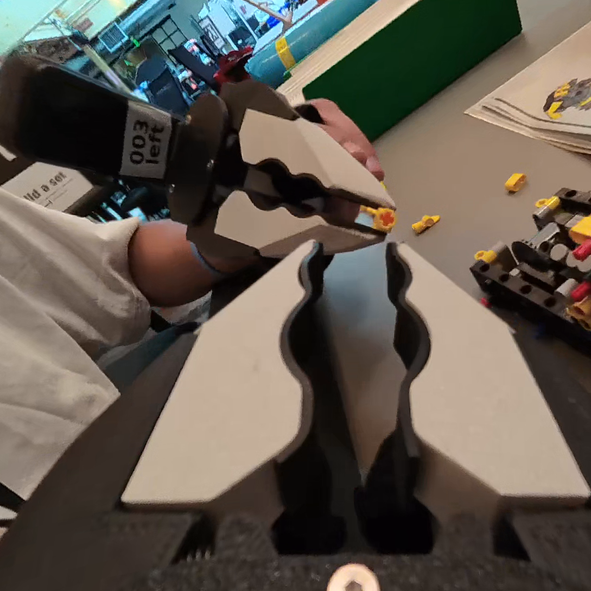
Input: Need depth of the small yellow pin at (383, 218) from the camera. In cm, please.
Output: 15.8 cm
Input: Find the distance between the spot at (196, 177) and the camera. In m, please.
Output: 0.249 m
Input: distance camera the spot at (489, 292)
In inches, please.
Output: 9.0 in
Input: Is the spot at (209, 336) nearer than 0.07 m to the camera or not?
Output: no
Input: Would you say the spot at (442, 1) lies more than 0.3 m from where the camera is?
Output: yes
